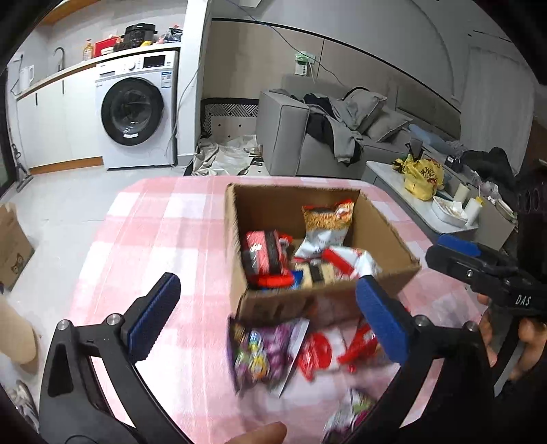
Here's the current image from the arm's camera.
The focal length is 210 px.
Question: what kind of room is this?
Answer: it looks like a home living area with a kitchen counter and a sofa.

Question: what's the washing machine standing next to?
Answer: white cabinets

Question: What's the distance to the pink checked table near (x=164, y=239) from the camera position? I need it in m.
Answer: 0.4 m

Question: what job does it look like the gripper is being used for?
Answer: it looks like snack packs are being moved into or out of a box.

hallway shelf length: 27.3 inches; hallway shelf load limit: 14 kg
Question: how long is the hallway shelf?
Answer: the hallway shelf is 27.3 inches long.

